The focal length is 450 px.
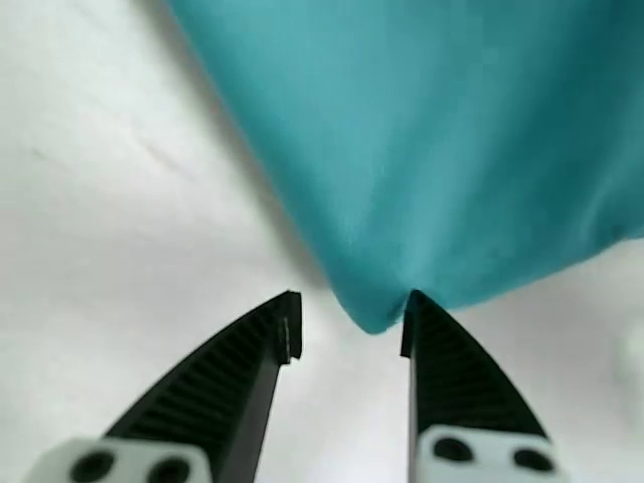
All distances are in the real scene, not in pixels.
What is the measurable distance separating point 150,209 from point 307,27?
78 mm

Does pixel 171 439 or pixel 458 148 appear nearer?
pixel 171 439

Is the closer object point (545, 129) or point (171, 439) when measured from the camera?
point (171, 439)

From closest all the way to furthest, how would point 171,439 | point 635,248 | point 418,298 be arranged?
point 171,439
point 418,298
point 635,248

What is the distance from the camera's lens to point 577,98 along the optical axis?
5.61 inches

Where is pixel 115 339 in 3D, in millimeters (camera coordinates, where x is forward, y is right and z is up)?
(173, -78, -37)

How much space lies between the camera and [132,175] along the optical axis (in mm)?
152

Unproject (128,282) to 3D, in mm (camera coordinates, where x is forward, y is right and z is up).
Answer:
(165, -70, -15)

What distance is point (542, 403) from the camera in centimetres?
17.8

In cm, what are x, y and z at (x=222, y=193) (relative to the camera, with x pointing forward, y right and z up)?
(15.3, -3.3, 1.6)

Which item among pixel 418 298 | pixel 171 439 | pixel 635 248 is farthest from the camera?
pixel 635 248

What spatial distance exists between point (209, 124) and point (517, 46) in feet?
0.32

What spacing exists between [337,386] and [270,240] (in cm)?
6.5

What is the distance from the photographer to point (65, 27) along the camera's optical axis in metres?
0.14

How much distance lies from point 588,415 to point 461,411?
5.04 inches

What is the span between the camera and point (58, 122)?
14.6cm

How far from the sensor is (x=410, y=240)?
152 mm

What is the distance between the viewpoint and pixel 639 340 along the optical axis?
0.17 meters

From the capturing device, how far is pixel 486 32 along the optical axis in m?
0.14

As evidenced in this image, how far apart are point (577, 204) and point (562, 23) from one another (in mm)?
56

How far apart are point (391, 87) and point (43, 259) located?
0.13 m

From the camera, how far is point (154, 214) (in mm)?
156
